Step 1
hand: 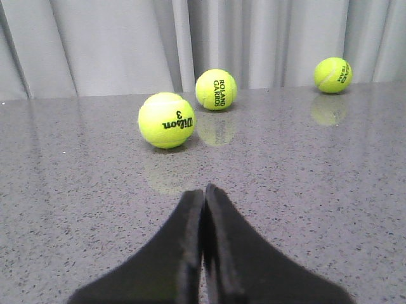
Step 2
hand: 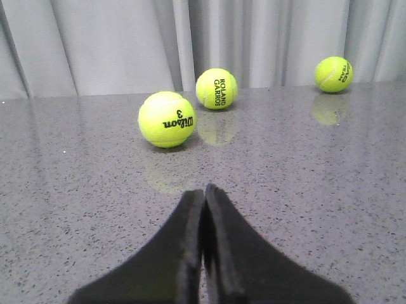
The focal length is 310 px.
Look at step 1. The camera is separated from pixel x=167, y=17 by 0.606 metres.
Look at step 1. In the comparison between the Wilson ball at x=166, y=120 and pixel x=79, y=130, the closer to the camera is the Wilson ball at x=166, y=120.
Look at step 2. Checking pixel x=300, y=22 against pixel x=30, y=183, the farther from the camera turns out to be pixel x=300, y=22.
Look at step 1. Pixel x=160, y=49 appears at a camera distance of 0.614 metres.
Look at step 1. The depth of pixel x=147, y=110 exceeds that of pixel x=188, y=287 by 0.291 metres.
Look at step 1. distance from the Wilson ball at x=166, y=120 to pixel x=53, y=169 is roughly 0.135 metres
